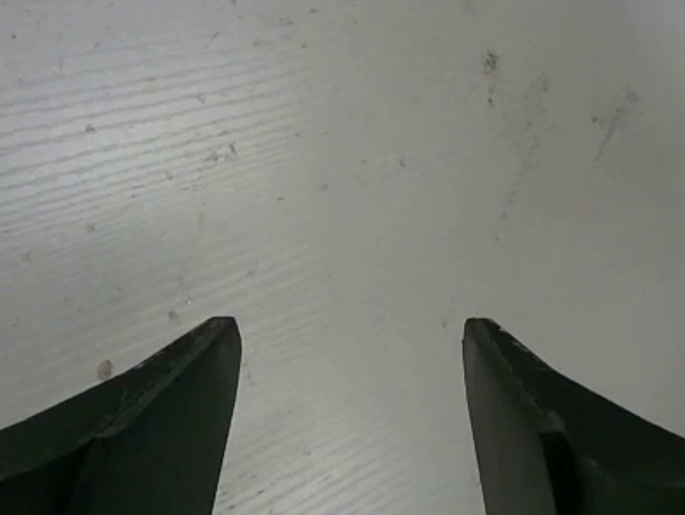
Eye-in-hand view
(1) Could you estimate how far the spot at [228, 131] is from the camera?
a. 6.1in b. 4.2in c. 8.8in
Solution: c.
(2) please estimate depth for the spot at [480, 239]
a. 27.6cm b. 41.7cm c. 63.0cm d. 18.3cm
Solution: a.
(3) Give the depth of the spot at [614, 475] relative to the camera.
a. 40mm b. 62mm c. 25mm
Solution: b.
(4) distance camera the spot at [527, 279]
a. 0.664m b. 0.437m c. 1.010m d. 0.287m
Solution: d.
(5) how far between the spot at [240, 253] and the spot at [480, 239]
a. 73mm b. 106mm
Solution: b.
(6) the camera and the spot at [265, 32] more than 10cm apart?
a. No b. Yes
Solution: b.
